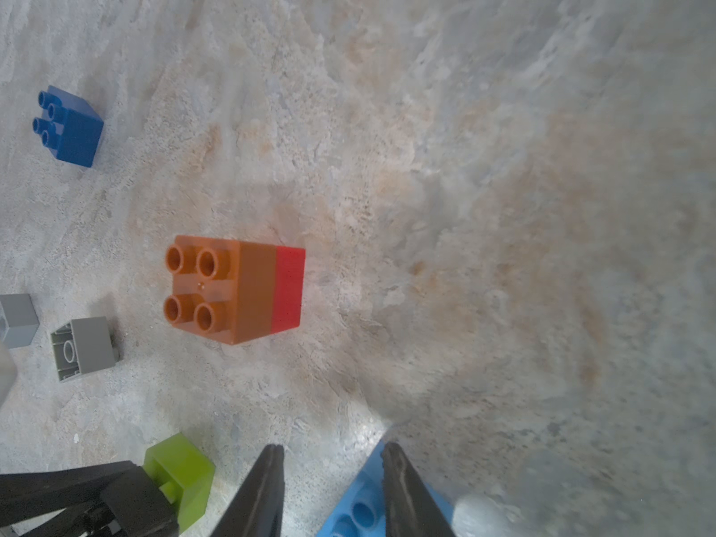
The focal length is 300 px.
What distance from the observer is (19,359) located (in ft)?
0.840

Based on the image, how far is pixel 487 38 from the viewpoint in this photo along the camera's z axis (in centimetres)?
10.2

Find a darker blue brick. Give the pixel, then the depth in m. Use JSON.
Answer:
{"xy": [74, 128], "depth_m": 0.180}

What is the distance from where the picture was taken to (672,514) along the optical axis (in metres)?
0.084

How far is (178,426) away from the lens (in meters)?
0.162

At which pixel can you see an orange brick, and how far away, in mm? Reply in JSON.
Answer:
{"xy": [216, 288], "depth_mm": 96}

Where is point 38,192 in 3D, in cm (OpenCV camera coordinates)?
(-27.1, -6.0, 23.3)

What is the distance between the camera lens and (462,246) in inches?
4.10

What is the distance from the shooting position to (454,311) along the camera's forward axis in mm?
105

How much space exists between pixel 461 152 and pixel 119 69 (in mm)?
217

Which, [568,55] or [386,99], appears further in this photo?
[386,99]

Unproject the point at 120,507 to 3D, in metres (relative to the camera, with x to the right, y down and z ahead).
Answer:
(-0.112, 0.105, 0.126)

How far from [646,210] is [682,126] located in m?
0.019

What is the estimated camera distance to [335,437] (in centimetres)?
12.2

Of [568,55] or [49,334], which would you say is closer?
[568,55]

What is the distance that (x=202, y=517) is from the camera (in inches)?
6.10

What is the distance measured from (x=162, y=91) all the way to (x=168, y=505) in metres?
0.205

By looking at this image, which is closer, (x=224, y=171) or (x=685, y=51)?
(x=685, y=51)

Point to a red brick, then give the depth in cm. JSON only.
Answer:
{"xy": [288, 288], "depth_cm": 11.8}

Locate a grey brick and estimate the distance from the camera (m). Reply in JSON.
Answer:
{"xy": [18, 321], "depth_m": 0.226}

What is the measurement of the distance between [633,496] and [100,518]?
0.204m
